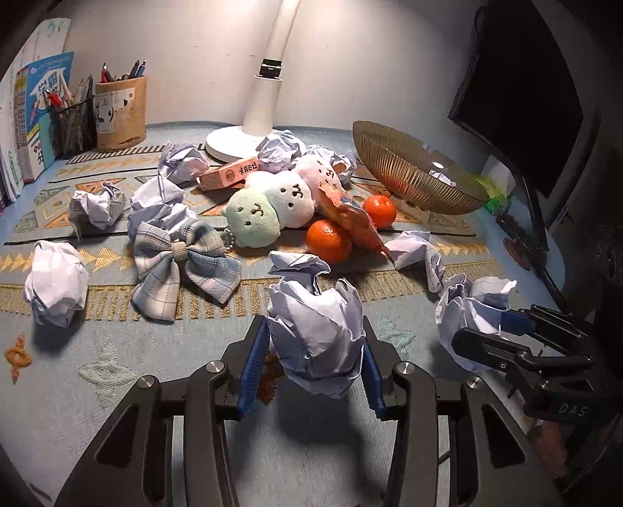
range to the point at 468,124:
0.375 meters
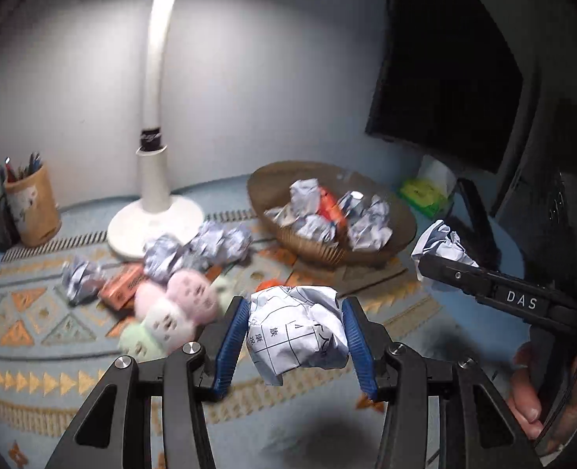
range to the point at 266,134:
0.432 meters
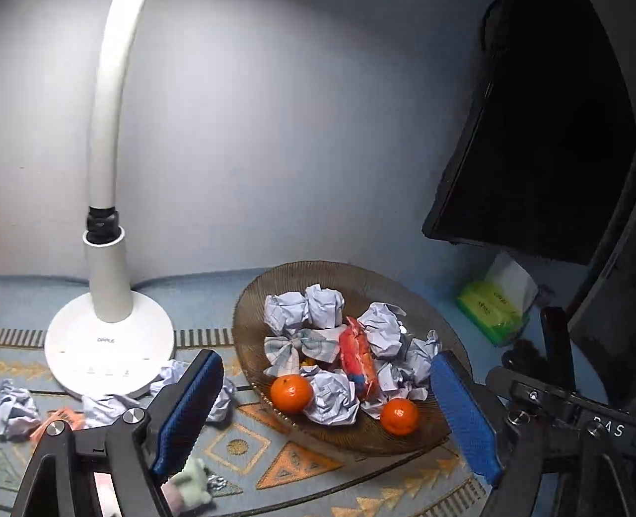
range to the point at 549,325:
0.308 meters
